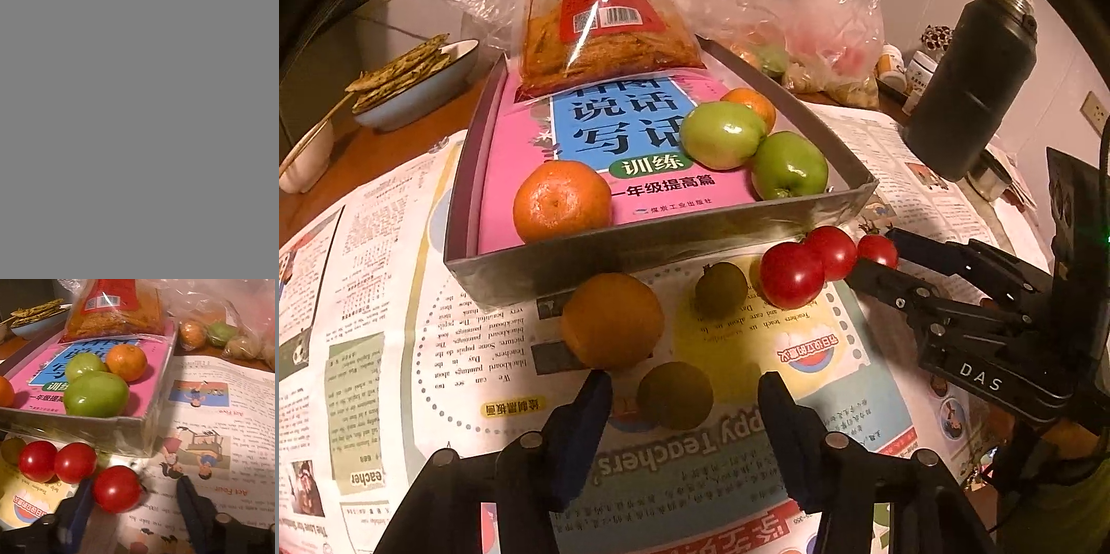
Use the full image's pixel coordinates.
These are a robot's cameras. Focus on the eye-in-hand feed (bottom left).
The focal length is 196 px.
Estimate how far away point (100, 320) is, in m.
0.271
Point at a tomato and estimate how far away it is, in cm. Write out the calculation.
Pixel: (116, 488)
Opposite edges: (108, 467), (126, 511)
Size in pixels = sqrt((126 - 108)^2 + (511 - 467)^2) = 48 px
True size: about 2.8 cm
Distance from the camera = focal length * true size / size in pixels = 196 * 2.8 / 48 = 11.4 cm
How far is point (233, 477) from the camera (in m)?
0.126
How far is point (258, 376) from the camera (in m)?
0.218
